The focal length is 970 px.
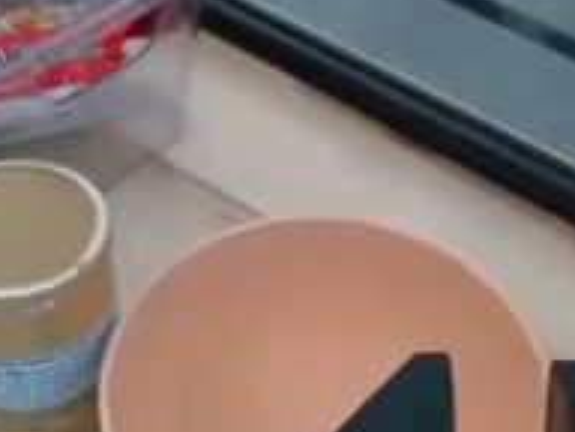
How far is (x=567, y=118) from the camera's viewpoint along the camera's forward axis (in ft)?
6.429

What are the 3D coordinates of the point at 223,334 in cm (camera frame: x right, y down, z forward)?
(-2.3, 4.5, 37.7)

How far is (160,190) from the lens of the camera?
0.485 meters

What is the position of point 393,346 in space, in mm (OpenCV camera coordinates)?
(43, 51, 382)

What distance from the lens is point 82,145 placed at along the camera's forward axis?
0.468m

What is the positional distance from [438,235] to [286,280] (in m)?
0.122

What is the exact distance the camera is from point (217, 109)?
20.94 inches

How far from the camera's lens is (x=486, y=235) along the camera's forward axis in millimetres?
478

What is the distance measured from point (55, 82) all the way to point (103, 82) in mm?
24

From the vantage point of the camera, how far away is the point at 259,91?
545 mm

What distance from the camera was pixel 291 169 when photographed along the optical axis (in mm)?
501

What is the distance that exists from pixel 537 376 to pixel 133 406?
13.6 centimetres

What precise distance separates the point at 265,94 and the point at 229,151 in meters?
0.051

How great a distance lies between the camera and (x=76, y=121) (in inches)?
17.73

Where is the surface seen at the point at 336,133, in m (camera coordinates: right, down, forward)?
(0.028, -0.044, 0.525)

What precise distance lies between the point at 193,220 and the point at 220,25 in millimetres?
150

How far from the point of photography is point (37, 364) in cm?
31.6
